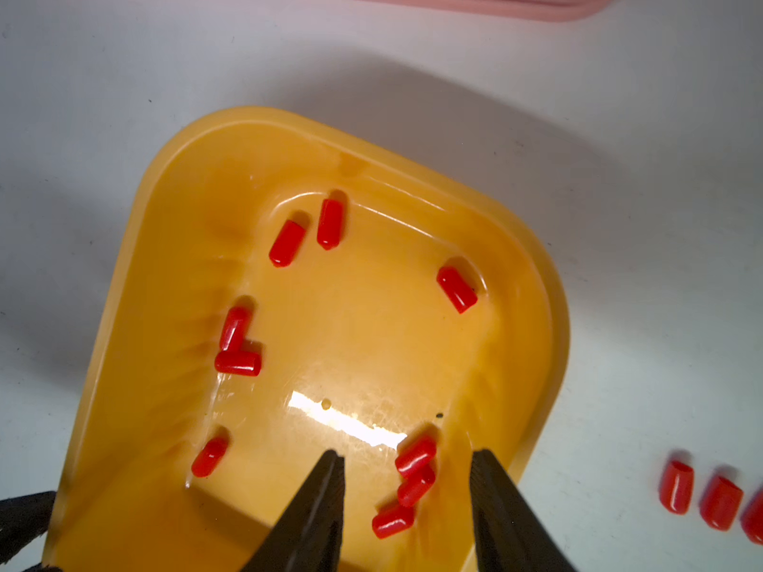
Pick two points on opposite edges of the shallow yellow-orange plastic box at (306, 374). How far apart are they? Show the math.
Physical size: about 17.1 cm
Endpoints: (100, 322), (538, 434)
Size in the image = sqrt((538 - 100)^2 + (434 - 322)^2) = 452 px
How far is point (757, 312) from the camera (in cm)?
16.2
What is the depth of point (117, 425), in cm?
14.4
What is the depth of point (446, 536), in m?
0.15
